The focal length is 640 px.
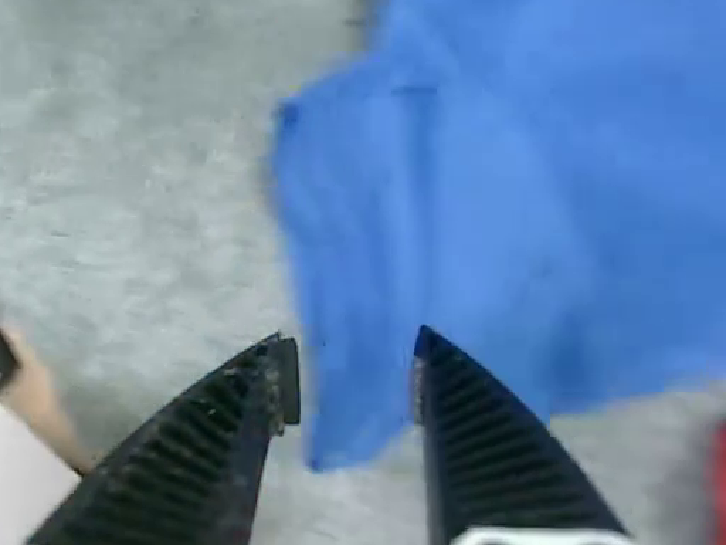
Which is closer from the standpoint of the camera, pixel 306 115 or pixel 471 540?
pixel 471 540

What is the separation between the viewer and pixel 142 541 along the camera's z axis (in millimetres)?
81

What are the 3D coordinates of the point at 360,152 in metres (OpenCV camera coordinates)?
(-0.001, -0.032, 0.173)

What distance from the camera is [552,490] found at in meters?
0.09

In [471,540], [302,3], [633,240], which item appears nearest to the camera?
[471,540]

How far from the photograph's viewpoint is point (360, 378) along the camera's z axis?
0.20m

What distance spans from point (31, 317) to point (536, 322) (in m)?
0.15

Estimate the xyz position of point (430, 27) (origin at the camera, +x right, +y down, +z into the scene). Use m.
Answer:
(0.017, -0.062, 0.163)

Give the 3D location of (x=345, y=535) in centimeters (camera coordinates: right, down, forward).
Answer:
(-0.6, 9.2, 22.6)

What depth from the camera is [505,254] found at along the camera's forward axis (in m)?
0.19

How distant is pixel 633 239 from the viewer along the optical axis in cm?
19.1

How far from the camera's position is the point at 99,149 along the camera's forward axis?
165 millimetres

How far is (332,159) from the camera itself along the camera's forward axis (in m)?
0.17

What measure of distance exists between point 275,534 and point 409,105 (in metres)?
0.15

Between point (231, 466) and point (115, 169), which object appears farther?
point (115, 169)

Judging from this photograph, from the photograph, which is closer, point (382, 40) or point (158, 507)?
point (158, 507)

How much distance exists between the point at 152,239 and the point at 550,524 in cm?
13.0

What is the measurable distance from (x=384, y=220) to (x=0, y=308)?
111 mm

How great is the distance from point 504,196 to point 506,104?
25 millimetres

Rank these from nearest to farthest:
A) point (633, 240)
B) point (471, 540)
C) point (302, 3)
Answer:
point (471, 540)
point (302, 3)
point (633, 240)

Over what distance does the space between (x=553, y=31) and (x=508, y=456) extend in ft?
0.38

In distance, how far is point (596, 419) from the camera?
21.6 centimetres

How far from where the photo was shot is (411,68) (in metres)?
0.17
